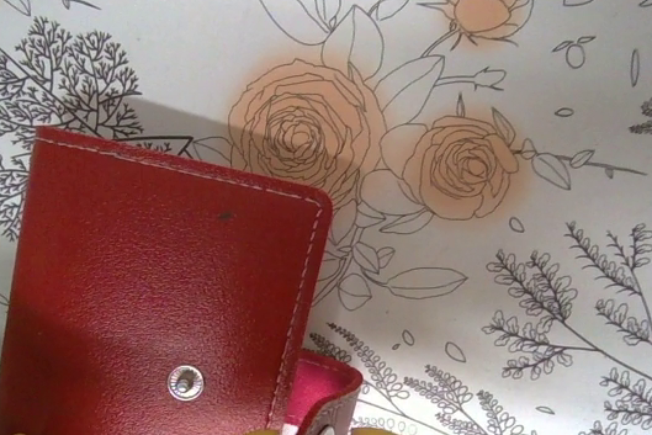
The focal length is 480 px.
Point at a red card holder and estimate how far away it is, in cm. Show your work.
Position in the image: (163, 261)
Opposite edges: (8, 319), (354, 368)
Size in pixels = √((354 - 8)² + (368 - 319)²) = 349 px
Real size ≈ 8.9 cm
Depth = focal length × real size / size in pixels = 480 × 8.9 / 349 = 12.2 cm
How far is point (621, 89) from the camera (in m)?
0.117
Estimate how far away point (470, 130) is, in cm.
12.1
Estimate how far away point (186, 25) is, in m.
0.122
